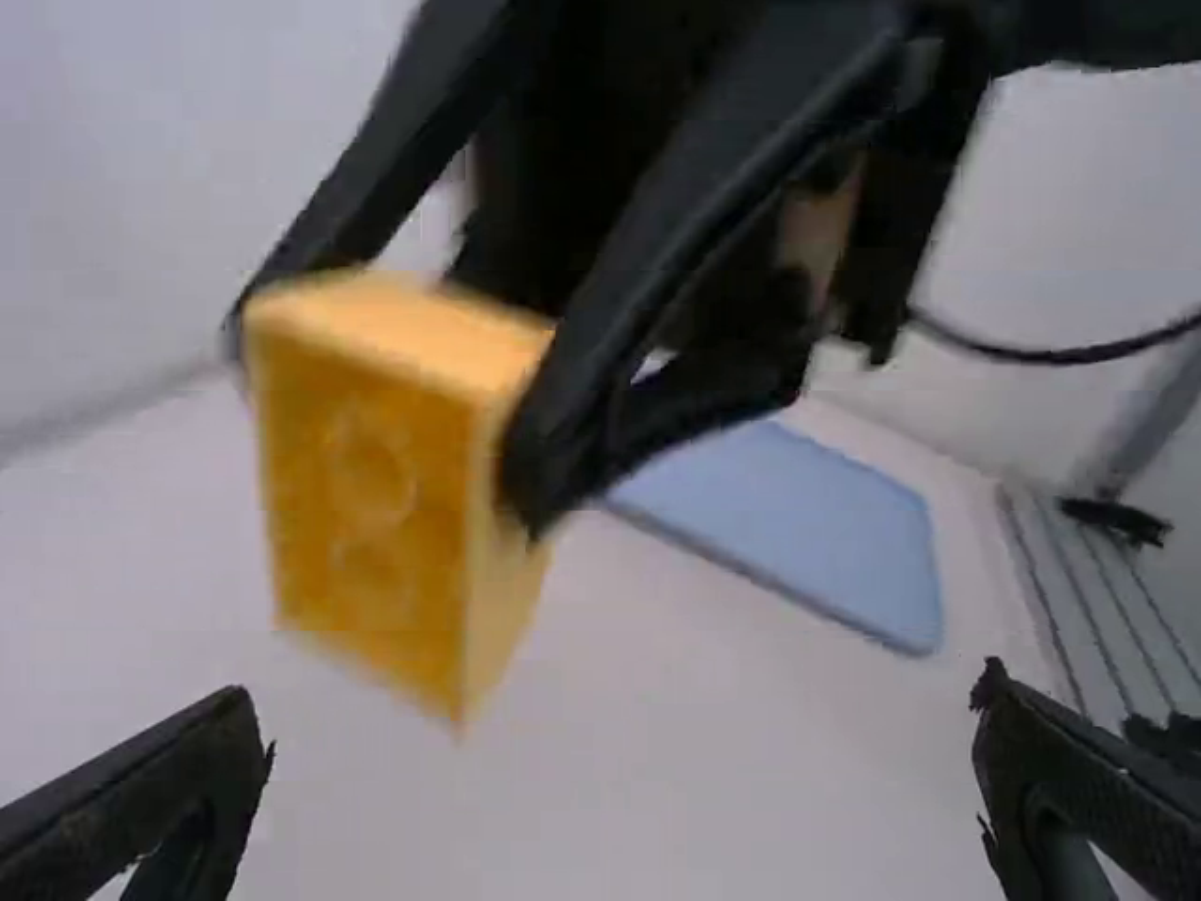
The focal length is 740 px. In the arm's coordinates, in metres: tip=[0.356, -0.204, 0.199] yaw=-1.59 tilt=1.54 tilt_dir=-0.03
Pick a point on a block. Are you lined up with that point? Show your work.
Block: pixel (378, 496)
Spot straight below the gripper: below the picture
Error right in the picture ≈ -0.034 m
Error up in the picture ≈ -0.002 m
Picture right, in the arm's axes = (cos(yaw), sin(yaw)) = (cos(-1.59), sin(-1.59)) = (-0.019, -1.000)
Picture up, in the arm's axes = (-sin(yaw), cos(yaw)) = (1.000, -0.019)
Move = error right × picture right + error up × picture up = -0.034 × (-0.019, -1.000) + (-0.002) × (1.000, -0.019) = (-0.001, 0.034) m
New position = tip + move = (0.356, -0.204) + (-0.001, 0.034) = (0.355, -0.170) m
Length of the move = √((-0.001)² + 0.034²) = 0.034 m
Lined up (within 0.02 m)? 0.034 ≥ 0.02, so no
